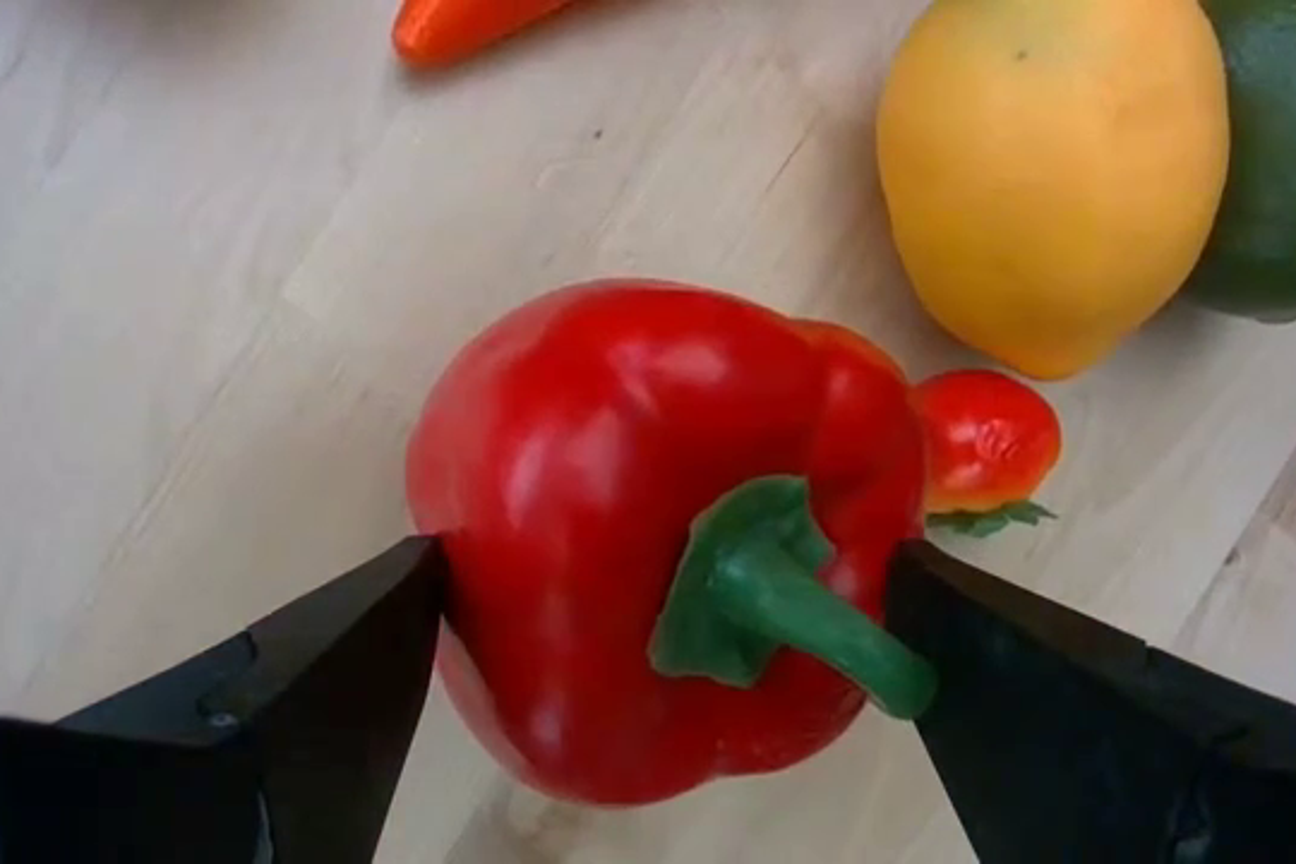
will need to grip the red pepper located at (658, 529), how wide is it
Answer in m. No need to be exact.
0.06

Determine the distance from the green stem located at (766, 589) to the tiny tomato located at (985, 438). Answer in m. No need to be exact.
0.09

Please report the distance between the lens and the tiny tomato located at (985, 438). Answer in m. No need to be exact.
0.16

